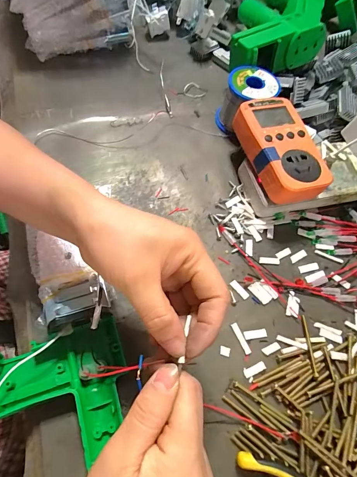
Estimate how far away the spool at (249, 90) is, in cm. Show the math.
Edge pixels: (215, 124), (276, 76)
Physical size ≈ 10.5 cm
Size in the image = sqrt((276 - 215)^2 + (124 - 76)^2) = 78 px
Focal length ≈ 280 px
Depth = focal length * physical size / size in the image = 280 * 10.5 / 78 = 37.7 cm
